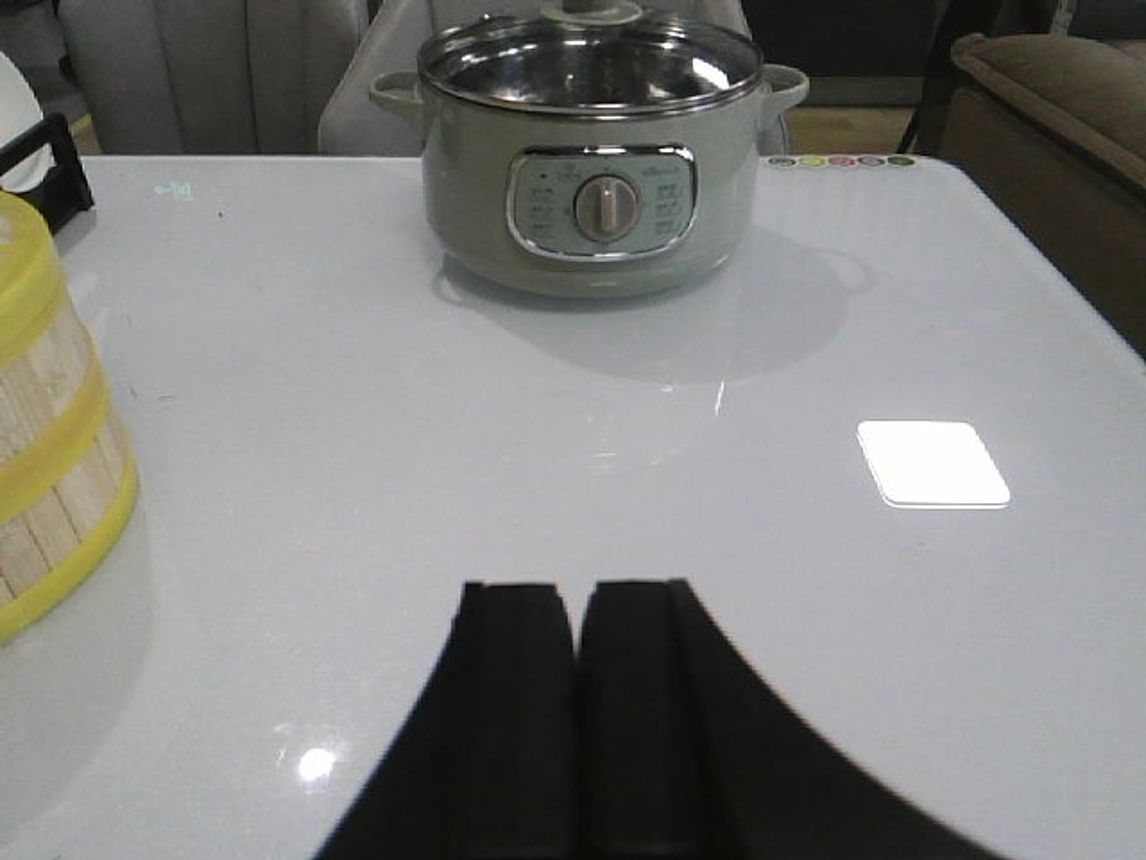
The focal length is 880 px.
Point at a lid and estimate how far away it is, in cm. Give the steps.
Pixel: (498, 67)
Edge pixels: (419, 73), (761, 57)
Span in the image = sqrt((761 - 419)**2 + (73 - 57)**2) = 342 px
Physical span ~ 23.5 cm
Distance = focal length * physical span / span in the image = 880 * 23.5 / 342 = 60.5 cm
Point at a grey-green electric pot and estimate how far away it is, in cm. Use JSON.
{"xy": [591, 160], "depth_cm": 53.4}
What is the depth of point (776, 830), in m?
0.069
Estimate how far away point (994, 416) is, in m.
0.521
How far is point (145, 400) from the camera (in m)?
0.530
